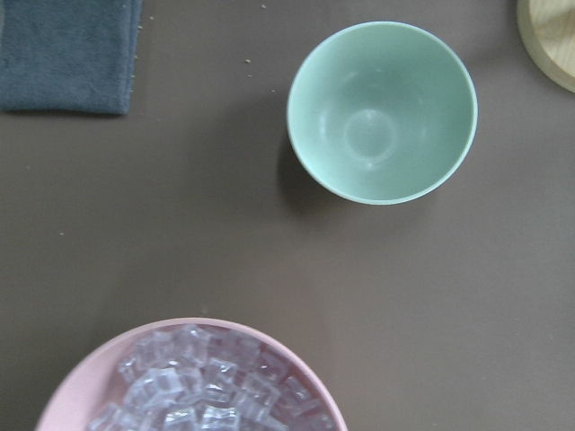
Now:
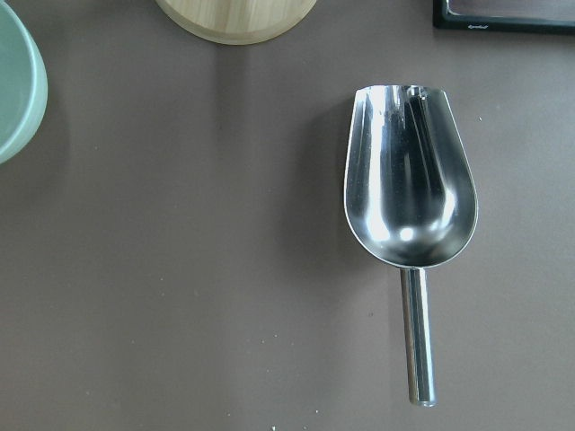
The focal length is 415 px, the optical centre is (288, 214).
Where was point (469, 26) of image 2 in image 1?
out of view
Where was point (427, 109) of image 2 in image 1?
out of view
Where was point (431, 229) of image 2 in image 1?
out of view
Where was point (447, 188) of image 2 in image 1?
out of view
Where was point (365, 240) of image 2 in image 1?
out of view
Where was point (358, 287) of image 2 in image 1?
out of view
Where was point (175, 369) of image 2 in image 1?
[526, 410]
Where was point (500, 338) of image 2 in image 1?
out of view
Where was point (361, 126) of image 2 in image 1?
out of view
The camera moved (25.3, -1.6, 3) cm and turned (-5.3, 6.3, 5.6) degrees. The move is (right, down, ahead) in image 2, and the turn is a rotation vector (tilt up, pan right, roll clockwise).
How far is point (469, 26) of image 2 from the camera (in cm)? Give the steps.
Same point in image 1: out of view, so can't triangulate
Depth by eye ≈ 33.3 cm
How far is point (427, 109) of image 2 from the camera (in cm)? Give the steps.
Same point in image 1: out of view, so can't triangulate
Depth by eye ≈ 31.6 cm
